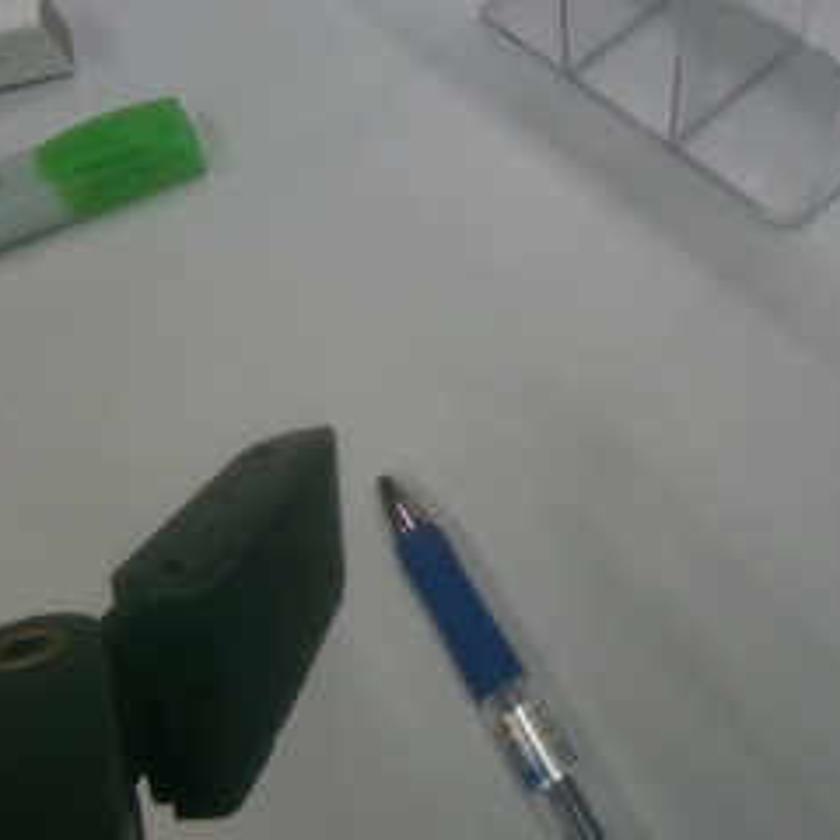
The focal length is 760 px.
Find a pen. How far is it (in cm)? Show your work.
Pixel: (512, 708)
Opposite edges: (462, 675), (511, 647)
Size in pixels = sqrt((511 - 462)^2 + (675 - 647)^2) = 56 px
Real size: about 1.1 cm
Distance = focal length * real size / size in pixels = 760 * 1.1 / 56 = 14.9 cm
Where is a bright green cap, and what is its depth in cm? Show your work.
Pixel: (131, 152)
Opposite edges: (54, 182), (192, 129)
Size in pixels = sqrt((192 - 54)^2 + (182 - 129)^2) = 148 px
Real size: about 4.0 cm
Distance = focal length * real size / size in pixels = 760 * 4.0 / 148 = 20.5 cm
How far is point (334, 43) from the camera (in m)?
0.243
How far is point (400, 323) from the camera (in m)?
0.198
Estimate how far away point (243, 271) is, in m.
0.209
